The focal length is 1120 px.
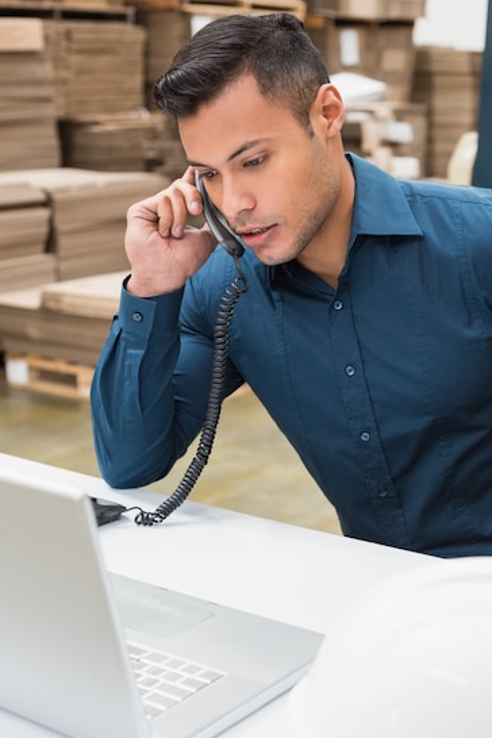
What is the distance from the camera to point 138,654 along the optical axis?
4.59 ft

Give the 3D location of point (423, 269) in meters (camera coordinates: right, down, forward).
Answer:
(0.32, -0.18, 2.05)

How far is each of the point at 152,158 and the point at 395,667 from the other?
271 inches

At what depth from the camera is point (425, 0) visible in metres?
8.99

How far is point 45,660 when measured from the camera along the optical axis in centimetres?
119

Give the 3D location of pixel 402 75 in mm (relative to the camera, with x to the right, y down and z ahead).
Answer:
(1235, -2325, 8860)

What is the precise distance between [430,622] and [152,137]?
6845mm

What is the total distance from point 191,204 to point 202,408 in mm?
413

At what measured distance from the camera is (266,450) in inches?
198

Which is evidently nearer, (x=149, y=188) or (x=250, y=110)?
(x=250, y=110)

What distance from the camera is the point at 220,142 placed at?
1892 mm

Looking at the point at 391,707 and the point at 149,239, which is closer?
the point at 391,707

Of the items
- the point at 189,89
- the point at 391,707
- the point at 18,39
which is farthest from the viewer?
the point at 18,39

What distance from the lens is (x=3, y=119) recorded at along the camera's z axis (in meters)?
6.72

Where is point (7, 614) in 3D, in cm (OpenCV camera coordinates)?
(-25, 26, 120)

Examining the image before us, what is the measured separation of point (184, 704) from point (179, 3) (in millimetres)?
7108

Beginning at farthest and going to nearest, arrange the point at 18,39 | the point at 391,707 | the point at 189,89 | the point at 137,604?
the point at 18,39 → the point at 189,89 → the point at 137,604 → the point at 391,707

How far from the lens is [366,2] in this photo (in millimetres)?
8614

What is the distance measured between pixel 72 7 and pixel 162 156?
111 cm

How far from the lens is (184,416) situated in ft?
7.40

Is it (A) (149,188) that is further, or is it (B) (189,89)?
(A) (149,188)

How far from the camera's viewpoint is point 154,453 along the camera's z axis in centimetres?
213

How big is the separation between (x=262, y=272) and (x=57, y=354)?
389 centimetres
